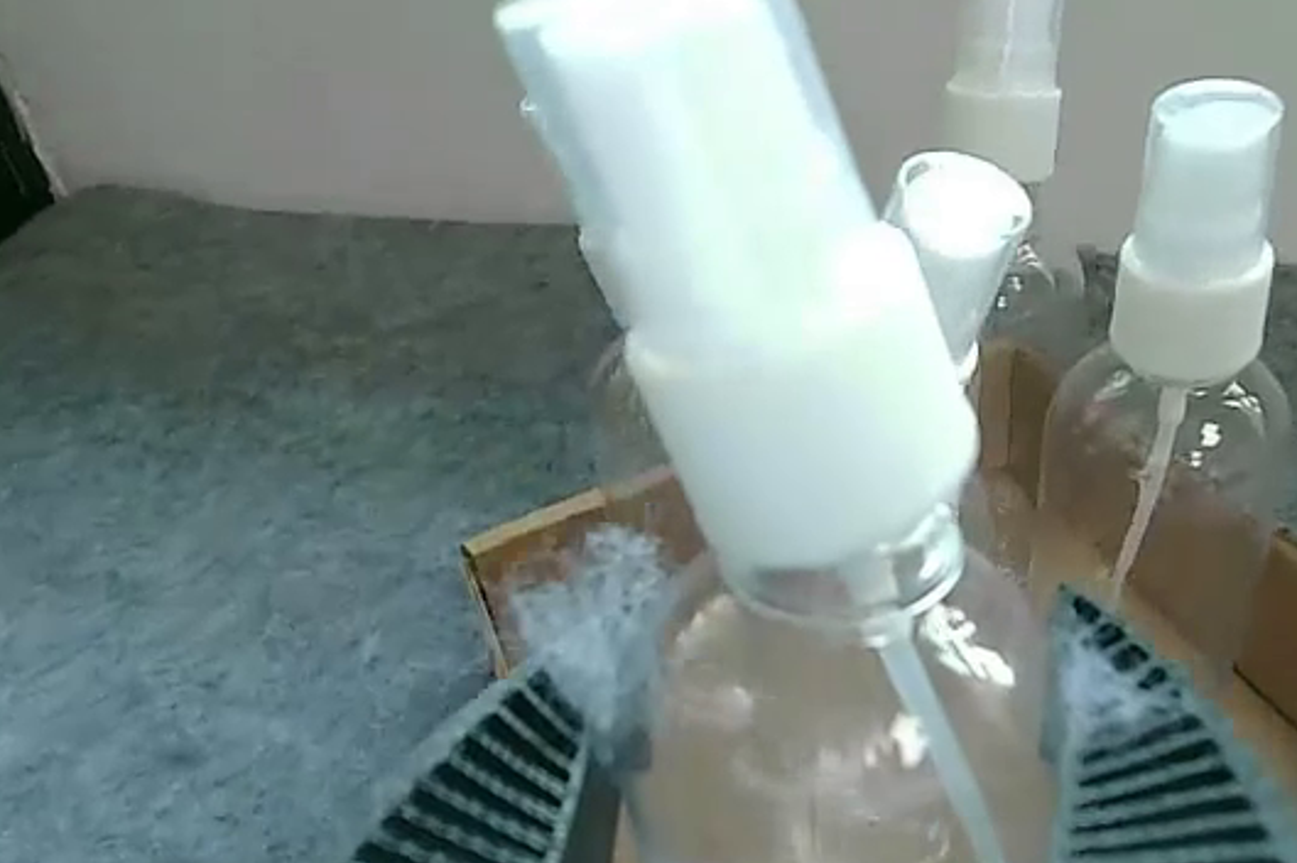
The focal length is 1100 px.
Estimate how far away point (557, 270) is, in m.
0.416
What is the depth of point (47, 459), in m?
0.353
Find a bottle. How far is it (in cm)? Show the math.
Pixel: (1168, 427)
Edges: (1083, 358), (1283, 396)
Apparent size = √((1283 - 1083)² + (396 - 358)²) = 204 px
Real size ≈ 3.3 cm
Depth = focal length · real size / apparent size = 1100 · 3.3 / 204 = 17.8 cm
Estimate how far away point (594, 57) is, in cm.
7.6
